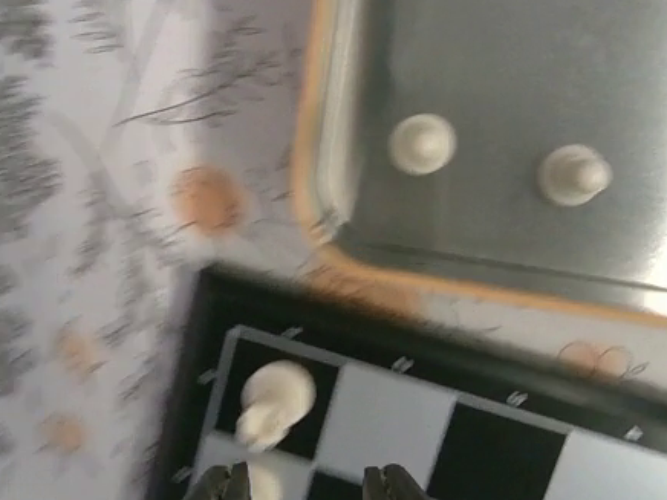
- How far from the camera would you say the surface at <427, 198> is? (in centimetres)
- 18.8 centimetres from the camera.
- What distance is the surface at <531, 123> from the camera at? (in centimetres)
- Depth: 18.2 centimetres.
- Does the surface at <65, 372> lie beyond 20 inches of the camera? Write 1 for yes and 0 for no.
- 0
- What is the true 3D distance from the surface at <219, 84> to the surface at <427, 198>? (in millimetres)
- About 69 millimetres apart.
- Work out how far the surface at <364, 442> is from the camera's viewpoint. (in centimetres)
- Its depth is about 18.6 centimetres.
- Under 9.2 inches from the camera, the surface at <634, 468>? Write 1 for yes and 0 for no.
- 1
